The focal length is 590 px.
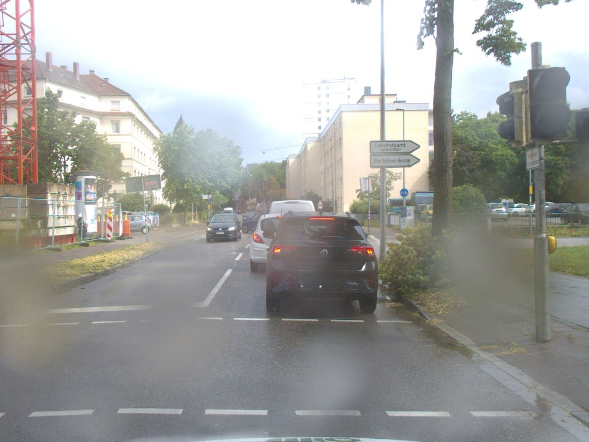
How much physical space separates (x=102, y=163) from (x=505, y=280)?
4320 cm

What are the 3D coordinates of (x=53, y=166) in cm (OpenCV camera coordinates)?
(-1590, -345, 3888)

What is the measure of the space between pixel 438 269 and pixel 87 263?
1141cm

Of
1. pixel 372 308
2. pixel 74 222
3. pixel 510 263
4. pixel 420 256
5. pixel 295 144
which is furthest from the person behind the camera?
pixel 74 222

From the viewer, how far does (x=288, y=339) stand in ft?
29.0

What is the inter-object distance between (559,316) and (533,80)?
10.5 ft

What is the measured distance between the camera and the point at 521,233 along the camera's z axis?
31058 mm

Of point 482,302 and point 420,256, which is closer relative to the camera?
point 482,302

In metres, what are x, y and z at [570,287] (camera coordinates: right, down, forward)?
(4.80, 1.09, 10.46)

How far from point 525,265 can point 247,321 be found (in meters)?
8.76

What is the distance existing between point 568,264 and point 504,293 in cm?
479

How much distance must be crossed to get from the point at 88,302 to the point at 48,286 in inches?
83.1

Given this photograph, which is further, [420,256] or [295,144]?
[295,144]

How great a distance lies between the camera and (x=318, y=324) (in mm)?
8675

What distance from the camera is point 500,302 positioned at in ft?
30.8

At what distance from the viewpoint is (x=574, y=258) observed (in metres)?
15.0

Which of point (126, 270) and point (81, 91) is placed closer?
point (126, 270)

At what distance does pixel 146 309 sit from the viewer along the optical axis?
9.95m

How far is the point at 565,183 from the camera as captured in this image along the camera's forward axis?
78.7 m

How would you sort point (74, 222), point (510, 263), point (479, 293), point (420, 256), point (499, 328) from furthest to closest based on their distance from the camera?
1. point (74, 222)
2. point (510, 263)
3. point (420, 256)
4. point (479, 293)
5. point (499, 328)

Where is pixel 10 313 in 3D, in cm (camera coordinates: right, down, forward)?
(-488, 151, 1010)

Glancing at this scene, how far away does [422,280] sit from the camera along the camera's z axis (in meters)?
10.5

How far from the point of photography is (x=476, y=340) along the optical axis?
24.2 ft
